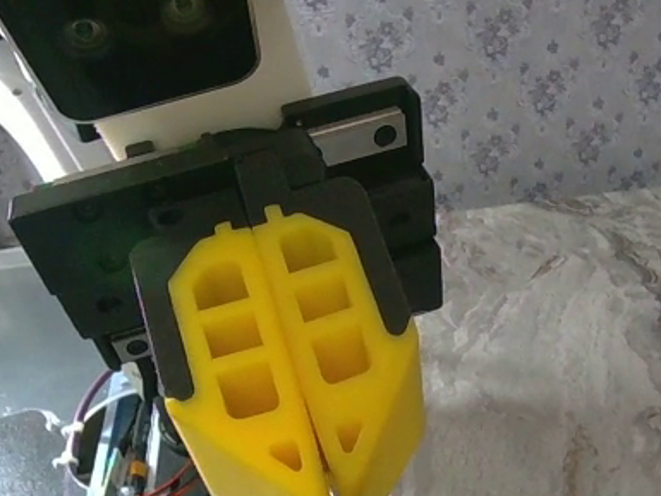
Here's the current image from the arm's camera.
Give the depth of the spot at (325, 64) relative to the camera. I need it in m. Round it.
The spot at (325, 64) sits about 0.67 meters away.

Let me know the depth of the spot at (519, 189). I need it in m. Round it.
It's 0.77 meters away.

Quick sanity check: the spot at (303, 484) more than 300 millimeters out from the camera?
no

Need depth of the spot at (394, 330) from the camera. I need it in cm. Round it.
Close to 13 centimeters.

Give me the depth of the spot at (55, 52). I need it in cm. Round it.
Approximately 13 centimeters.

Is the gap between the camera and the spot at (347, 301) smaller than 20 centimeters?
yes

